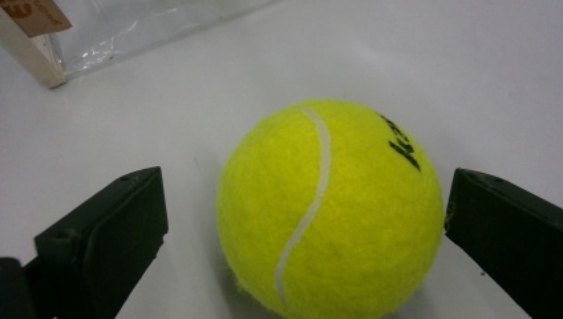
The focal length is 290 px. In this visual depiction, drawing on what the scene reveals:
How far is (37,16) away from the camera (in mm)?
120

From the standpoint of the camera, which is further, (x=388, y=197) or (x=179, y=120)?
(x=179, y=120)

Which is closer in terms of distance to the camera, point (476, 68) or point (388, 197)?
point (388, 197)

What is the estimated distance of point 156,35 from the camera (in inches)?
6.36

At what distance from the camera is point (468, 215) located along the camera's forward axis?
0.08m

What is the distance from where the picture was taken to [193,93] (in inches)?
5.76

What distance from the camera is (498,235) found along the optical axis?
71 millimetres

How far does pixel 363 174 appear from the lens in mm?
60

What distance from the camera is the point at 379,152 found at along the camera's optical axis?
64 millimetres

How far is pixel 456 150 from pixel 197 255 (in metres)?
0.12

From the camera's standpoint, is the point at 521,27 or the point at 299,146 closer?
the point at 299,146

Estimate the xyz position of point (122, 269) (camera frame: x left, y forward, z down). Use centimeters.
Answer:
(3.5, 6.4, 2.5)

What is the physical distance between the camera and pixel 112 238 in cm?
6.1

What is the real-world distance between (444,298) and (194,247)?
100 millimetres

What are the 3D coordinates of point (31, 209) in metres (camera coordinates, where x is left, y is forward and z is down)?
(0.110, 0.126, 0.022)

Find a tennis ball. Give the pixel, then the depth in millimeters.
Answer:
(329, 206), 58 millimeters

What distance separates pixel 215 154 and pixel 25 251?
84 millimetres

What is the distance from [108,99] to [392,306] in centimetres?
15.3
